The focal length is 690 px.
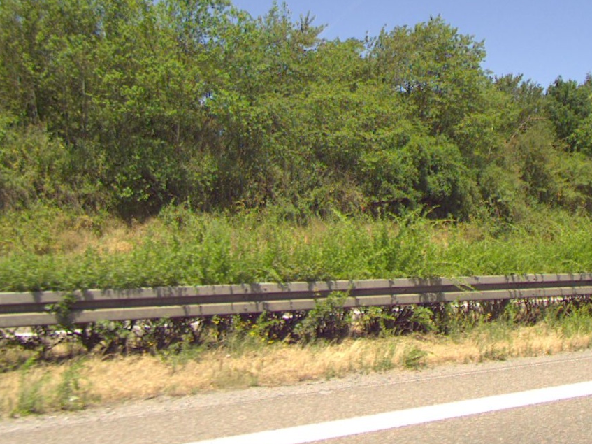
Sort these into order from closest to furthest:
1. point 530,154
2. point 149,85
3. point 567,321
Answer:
1. point 567,321
2. point 149,85
3. point 530,154

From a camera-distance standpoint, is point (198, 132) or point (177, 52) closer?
point (177, 52)

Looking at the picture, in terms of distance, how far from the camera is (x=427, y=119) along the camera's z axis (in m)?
40.8

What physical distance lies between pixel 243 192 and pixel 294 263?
2497 centimetres

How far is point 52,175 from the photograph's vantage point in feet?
93.9

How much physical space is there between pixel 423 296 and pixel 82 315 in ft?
13.4

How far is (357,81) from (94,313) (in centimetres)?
3061

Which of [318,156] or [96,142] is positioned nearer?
[96,142]

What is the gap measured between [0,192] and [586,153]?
41745 millimetres

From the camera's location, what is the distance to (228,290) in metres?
7.21

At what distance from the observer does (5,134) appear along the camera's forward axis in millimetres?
29702

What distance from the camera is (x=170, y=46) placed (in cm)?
2887

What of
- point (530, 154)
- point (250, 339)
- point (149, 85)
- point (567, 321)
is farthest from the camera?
point (530, 154)

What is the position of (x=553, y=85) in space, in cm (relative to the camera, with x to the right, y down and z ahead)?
(2396, -1222, 6317)

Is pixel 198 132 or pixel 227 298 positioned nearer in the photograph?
pixel 227 298

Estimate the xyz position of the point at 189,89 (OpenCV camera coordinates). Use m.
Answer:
(-4.57, -5.48, 29.55)

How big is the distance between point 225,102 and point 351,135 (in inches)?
376

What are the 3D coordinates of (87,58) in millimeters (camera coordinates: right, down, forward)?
(-9831, -7456, 32654)

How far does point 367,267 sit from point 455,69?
112 feet

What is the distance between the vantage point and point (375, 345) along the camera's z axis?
7155 mm

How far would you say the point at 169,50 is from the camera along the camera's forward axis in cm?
3481

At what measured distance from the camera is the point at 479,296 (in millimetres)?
9164

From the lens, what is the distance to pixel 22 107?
32491mm
